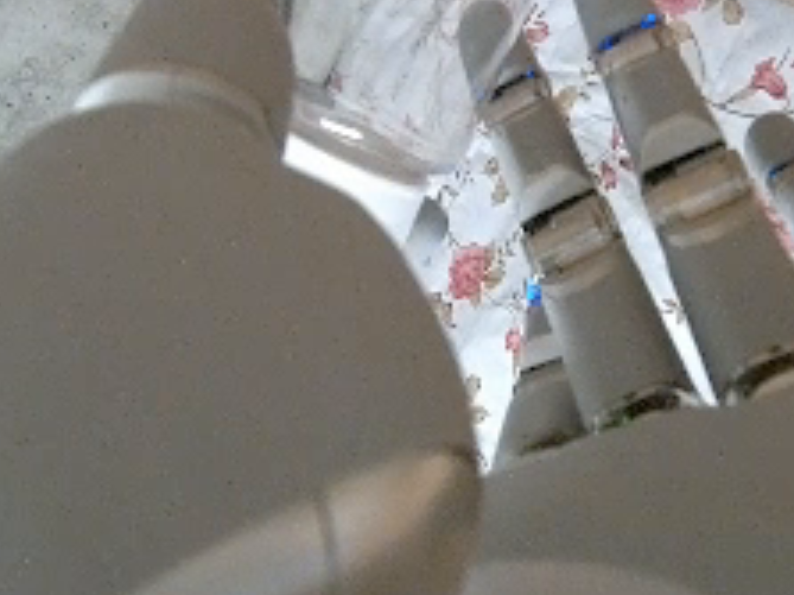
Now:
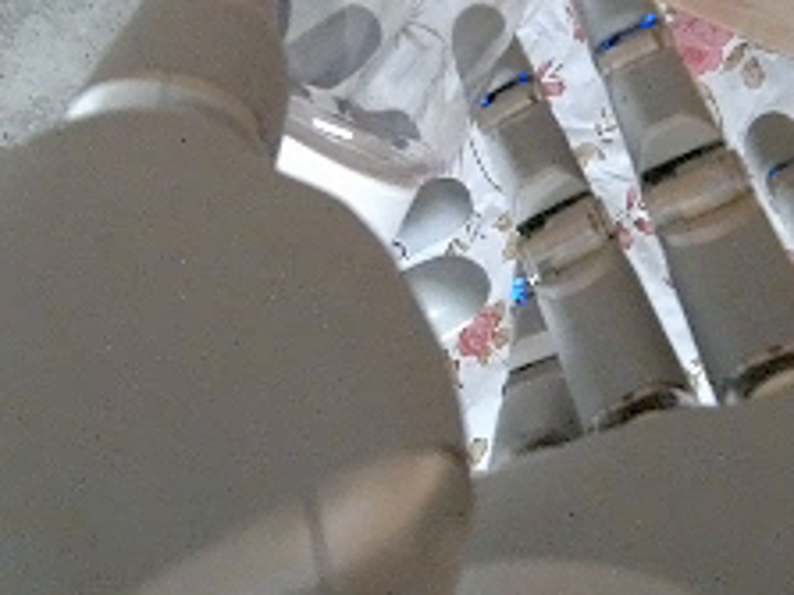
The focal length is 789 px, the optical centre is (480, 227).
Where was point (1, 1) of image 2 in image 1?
out of view
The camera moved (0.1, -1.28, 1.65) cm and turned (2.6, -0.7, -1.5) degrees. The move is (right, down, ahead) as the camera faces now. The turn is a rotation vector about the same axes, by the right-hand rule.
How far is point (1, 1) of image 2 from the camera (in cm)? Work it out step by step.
In image 1: out of view, so can't triangulate
Depth ≈ 67.9 cm
